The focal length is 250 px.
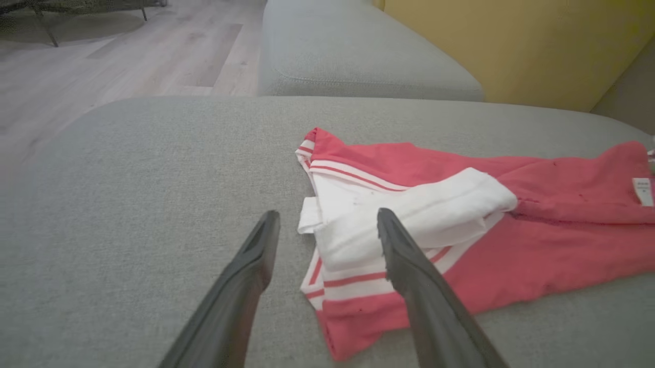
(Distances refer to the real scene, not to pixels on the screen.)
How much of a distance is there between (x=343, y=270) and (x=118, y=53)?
1.910 meters

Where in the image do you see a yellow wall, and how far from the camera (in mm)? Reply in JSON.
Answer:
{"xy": [512, 46], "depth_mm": 602}

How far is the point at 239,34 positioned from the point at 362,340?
2.213m

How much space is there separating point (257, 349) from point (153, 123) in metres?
0.279

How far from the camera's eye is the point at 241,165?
239 mm

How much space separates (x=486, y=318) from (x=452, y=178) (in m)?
0.097

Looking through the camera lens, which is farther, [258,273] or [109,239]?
[109,239]

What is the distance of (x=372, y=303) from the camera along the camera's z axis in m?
0.140

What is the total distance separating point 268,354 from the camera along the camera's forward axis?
0.138 metres

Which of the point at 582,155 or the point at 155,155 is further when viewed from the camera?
the point at 582,155

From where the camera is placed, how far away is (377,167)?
225mm

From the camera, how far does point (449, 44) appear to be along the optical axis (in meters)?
0.830

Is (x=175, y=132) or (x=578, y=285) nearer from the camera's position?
(x=578, y=285)

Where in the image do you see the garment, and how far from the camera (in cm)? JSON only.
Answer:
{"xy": [537, 224], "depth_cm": 19.8}

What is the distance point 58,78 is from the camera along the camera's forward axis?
1.101 m

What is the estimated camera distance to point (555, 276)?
0.572 feet

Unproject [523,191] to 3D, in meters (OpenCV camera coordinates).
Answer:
(0.164, -0.003, 0.206)

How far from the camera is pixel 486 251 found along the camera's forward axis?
18.1 cm

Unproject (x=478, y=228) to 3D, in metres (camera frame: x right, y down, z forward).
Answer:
(0.103, 0.023, 0.169)
